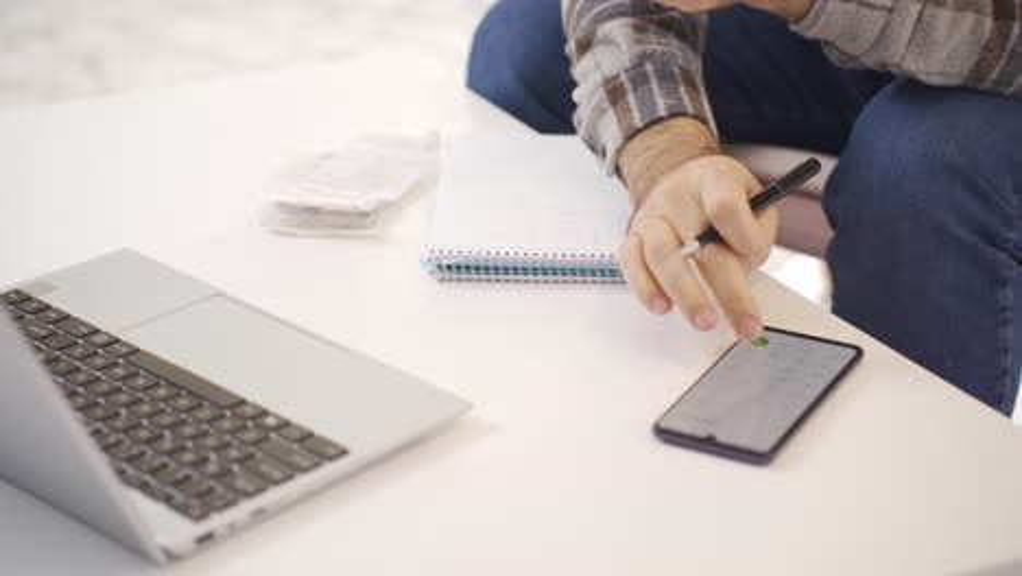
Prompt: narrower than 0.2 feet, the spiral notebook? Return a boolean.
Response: false

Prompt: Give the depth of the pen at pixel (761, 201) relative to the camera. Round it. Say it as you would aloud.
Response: five feet

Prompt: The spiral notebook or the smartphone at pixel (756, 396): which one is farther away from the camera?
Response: the spiral notebook

